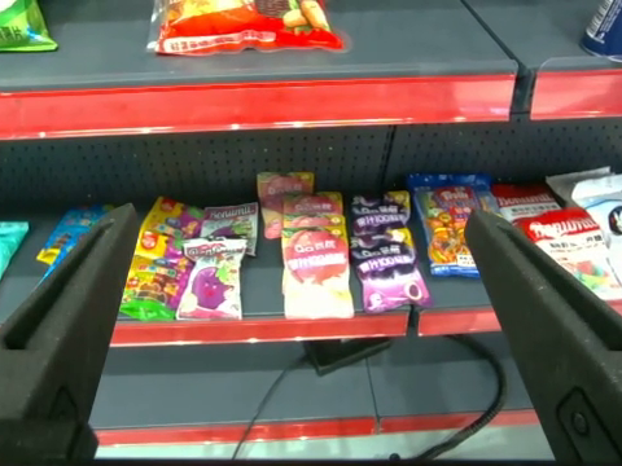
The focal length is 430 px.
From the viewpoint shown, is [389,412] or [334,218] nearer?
[334,218]

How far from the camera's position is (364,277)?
0.73 meters

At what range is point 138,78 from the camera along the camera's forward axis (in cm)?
36.6

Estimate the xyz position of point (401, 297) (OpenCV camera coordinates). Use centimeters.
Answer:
(14.5, 10.5, 71.1)

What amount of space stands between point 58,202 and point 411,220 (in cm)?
71.6

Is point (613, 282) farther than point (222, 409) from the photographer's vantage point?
No

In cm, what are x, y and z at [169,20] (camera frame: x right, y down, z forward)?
(-13.6, -20.3, 39.5)

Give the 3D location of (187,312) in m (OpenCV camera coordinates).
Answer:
(-0.202, 0.129, 0.671)

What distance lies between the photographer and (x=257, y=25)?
0.40 metres

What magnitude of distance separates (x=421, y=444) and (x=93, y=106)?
1.01 m

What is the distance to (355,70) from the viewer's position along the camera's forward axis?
1.269ft

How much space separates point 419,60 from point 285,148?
43.9 cm

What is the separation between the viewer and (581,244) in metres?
0.78

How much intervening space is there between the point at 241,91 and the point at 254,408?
0.80 metres

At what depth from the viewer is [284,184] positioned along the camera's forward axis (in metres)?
0.85

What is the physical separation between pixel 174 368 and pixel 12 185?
54.4 cm

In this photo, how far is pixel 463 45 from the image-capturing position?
0.42m

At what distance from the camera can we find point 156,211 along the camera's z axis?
31.39 inches

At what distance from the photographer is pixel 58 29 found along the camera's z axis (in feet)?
1.44

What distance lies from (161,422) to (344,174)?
684 millimetres

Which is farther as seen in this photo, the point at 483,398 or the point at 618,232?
the point at 483,398
